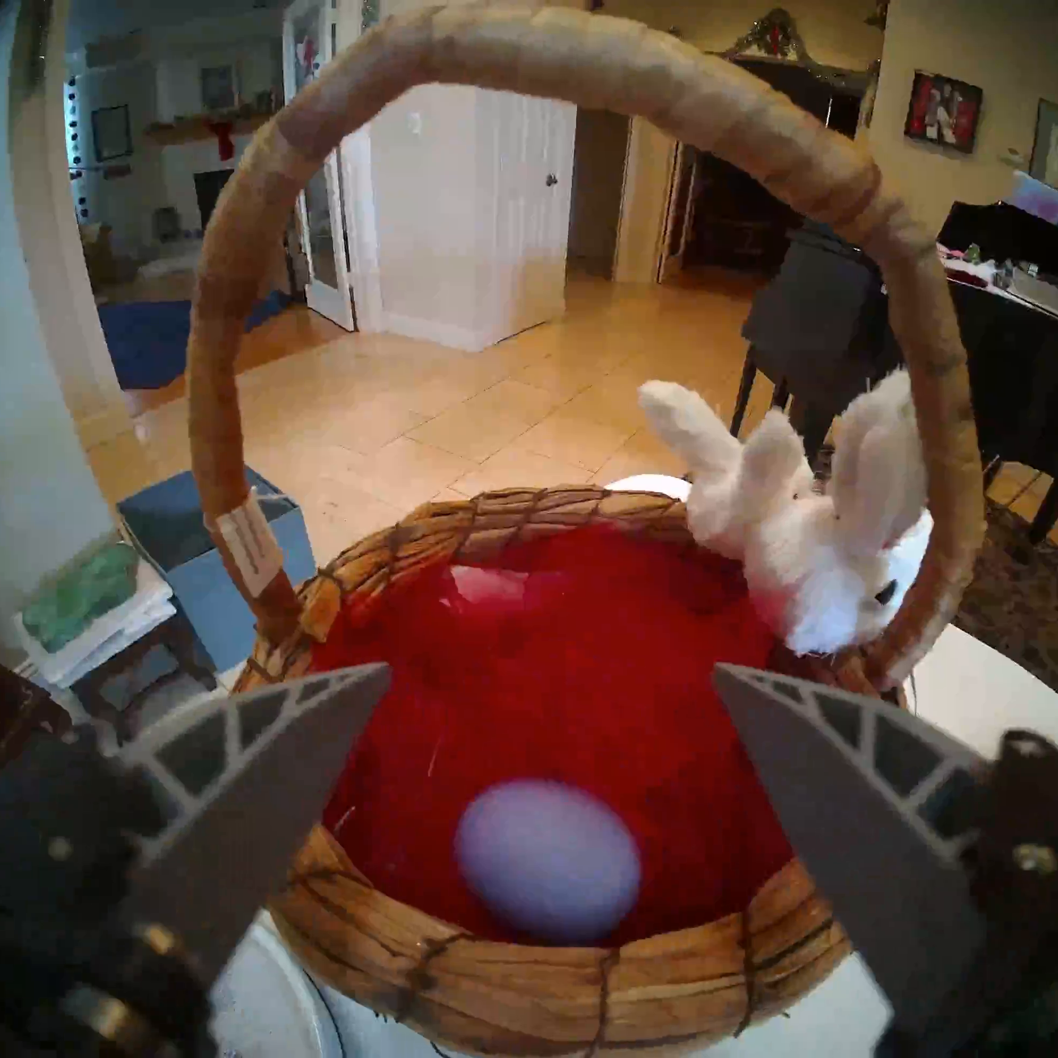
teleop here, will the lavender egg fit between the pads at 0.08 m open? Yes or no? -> yes
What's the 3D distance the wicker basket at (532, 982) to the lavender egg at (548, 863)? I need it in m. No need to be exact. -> 0.03
